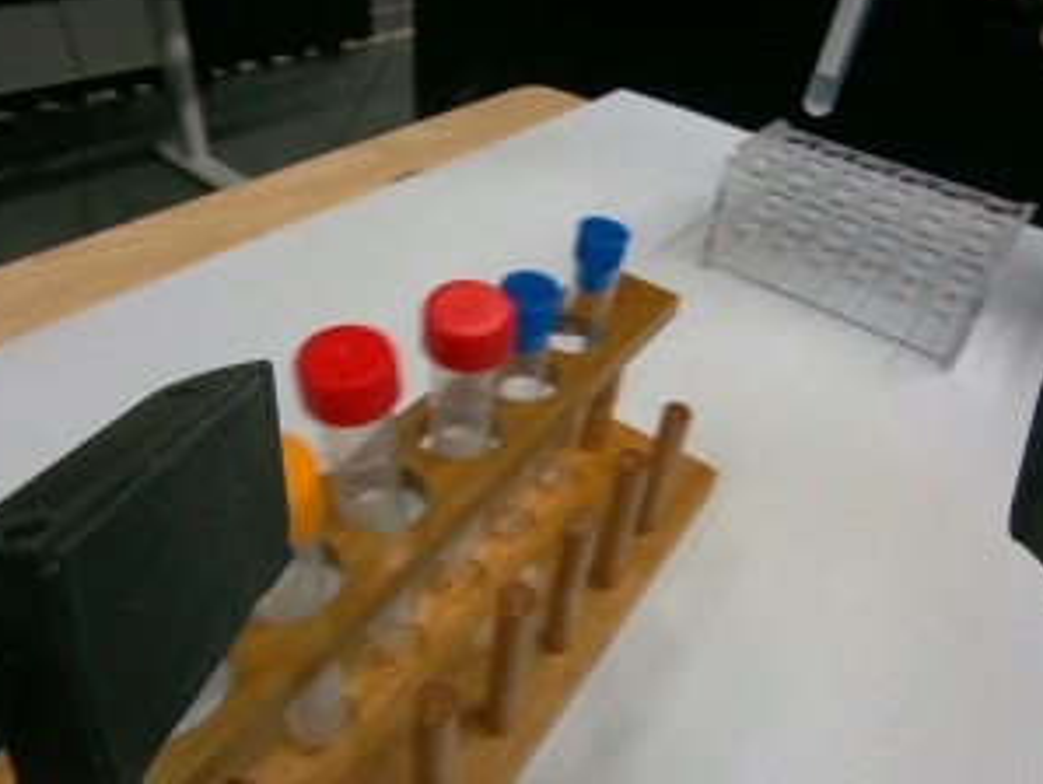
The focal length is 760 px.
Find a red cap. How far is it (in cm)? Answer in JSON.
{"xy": [348, 362], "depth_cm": 15.1}
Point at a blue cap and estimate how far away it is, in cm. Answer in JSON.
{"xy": [530, 285], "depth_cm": 20.1}
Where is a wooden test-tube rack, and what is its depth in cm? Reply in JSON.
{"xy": [239, 750], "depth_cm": 14.4}
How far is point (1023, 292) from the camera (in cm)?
48.8
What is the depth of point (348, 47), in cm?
255.0
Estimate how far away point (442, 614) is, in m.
0.241
